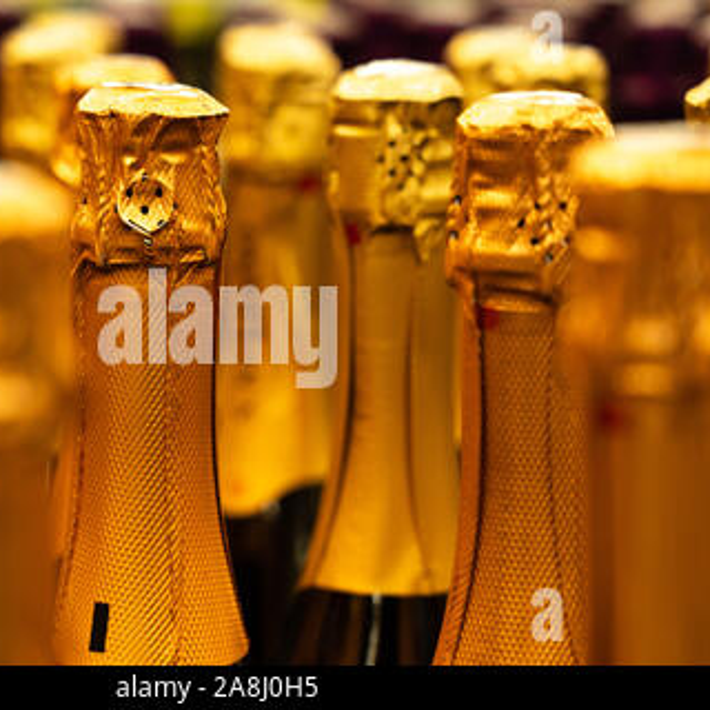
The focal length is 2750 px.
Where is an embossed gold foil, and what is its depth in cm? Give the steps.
Location: (147, 404)
Endpoints: (143, 662), (147, 89)
Size in pixels = √((147 − 143)² + (662 − 89)²) = 573 px
Real size ≈ 12.0 cm
Depth = focal length × real size ÷ size in pixels = 2750 × 12.0 ÷ 573 = 57.6 cm
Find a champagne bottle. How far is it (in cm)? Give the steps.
Location: (271, 258)
Endpoints: (262, 662), (280, 23)
Size in pixels = √((280 − 262)² + (662 − 23)²) = 639 px
Real size ≈ 18.5 cm
Depth = focal length × real size ÷ size in pixels = 2750 × 18.5 ÷ 639 = 79.6 cm
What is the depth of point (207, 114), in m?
0.556
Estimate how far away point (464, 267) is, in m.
0.545
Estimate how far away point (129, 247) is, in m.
0.553
